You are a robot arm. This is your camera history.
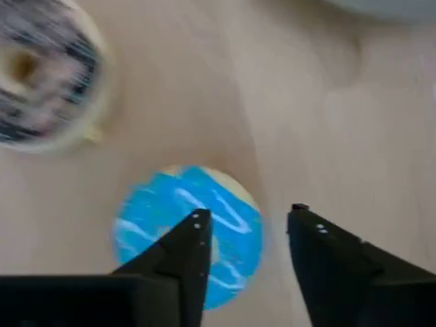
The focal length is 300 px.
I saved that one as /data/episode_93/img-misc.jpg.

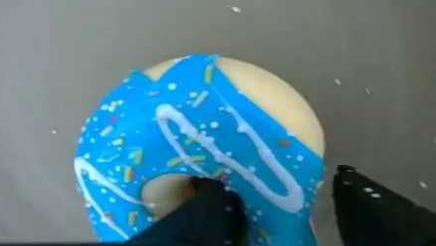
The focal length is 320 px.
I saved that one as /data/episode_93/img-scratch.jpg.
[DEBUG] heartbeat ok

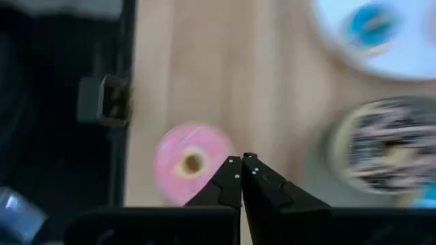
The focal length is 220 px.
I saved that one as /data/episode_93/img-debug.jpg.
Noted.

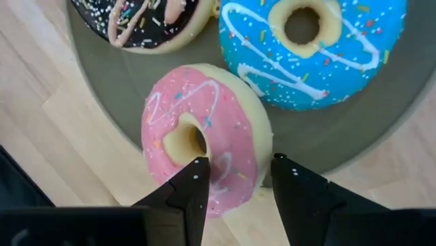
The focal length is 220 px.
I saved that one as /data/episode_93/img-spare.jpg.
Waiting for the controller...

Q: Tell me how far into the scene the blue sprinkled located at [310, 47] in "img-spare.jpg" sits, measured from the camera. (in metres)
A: 0.105
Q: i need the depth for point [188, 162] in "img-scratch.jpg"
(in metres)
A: 0.085
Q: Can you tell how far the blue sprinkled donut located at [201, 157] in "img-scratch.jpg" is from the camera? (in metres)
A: 0.083
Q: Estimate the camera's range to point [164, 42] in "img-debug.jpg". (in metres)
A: 0.260
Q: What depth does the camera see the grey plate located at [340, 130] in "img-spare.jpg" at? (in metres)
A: 0.126
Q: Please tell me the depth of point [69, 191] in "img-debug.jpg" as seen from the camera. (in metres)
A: 0.258
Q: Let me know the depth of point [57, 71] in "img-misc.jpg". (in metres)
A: 0.145
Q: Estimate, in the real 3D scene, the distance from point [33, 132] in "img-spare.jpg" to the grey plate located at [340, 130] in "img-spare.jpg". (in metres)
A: 0.276
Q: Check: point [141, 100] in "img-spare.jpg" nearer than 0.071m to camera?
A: No.
